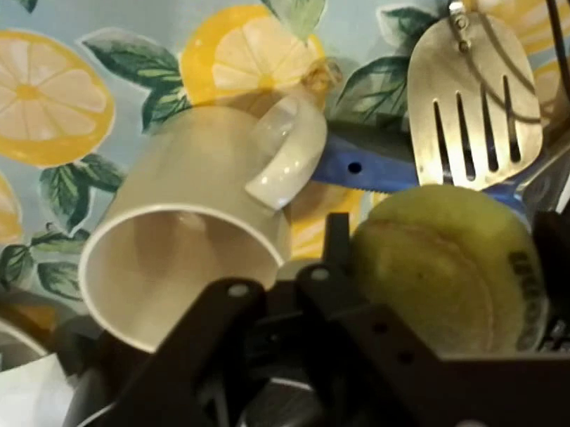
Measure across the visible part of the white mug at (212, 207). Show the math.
Actual size ≈ 12.8 cm
Endpoints: (130, 344), (277, 102)
Size in the image = √((277 - 130)² + (344 - 102)²) = 283 px
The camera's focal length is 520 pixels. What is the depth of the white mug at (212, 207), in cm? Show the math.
Depth = focal length · actual size / size in the image = 520 · 12.8 / 283 = 23.5 cm
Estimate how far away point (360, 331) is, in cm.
9.4
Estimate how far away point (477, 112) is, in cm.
26.1
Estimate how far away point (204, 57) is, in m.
0.25
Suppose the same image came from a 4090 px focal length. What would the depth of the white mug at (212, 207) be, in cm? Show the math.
Depth = focal length · actual size / size in the image = 4090 · 12.8 / 283 = 185.0 cm
